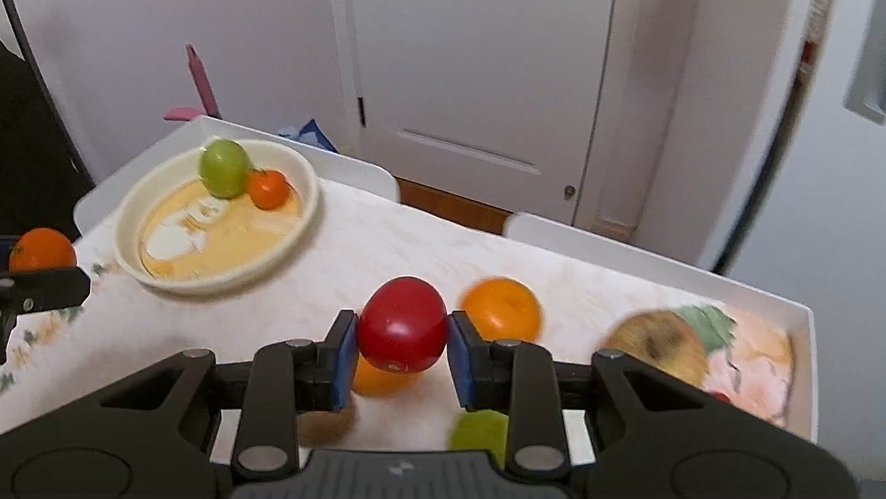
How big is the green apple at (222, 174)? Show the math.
Real size ~ 5.6 cm
Opposite edges: (216, 196), (233, 140)
Size in the image = sqrt((233 - 216)**2 + (196 - 140)**2) = 59 px
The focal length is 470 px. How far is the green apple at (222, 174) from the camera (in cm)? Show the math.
Depth = focal length * real size / size in the image = 470 * 5.6 / 59 = 44.6 cm
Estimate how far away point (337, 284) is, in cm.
36.8
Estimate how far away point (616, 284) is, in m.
0.342
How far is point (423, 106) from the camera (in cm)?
144.5
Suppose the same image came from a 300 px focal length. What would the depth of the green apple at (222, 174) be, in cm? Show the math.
Depth = focal length * real size / size in the image = 300 * 5.6 / 59 = 28.5 cm
